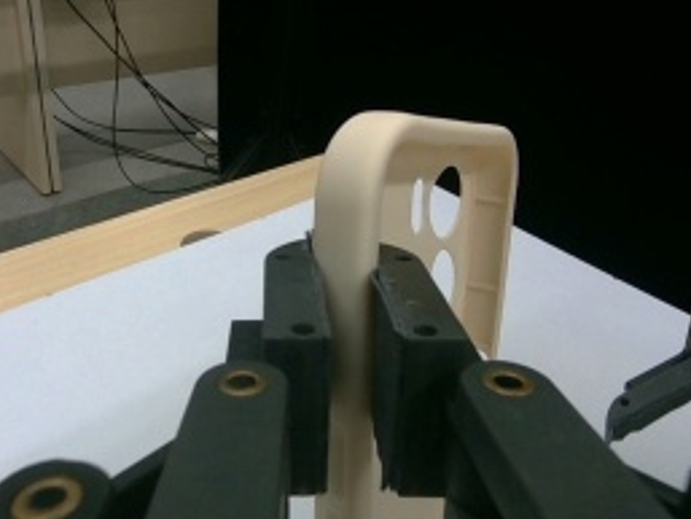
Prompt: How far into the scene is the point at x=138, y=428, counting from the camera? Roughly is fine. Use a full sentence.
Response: Looking through the camera, the point at x=138, y=428 is about 33 cm away.

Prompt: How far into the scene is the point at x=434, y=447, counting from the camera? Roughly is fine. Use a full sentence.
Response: Looking through the camera, the point at x=434, y=447 is about 8 cm away.

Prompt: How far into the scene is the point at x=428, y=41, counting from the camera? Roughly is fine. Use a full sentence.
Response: Looking through the camera, the point at x=428, y=41 is about 118 cm away.

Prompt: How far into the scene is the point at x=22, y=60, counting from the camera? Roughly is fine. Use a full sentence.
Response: Looking through the camera, the point at x=22, y=60 is about 145 cm away.

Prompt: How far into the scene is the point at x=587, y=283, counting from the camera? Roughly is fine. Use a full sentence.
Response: Looking through the camera, the point at x=587, y=283 is about 52 cm away.

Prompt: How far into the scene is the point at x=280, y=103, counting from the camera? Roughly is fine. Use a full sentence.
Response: Looking through the camera, the point at x=280, y=103 is about 147 cm away.

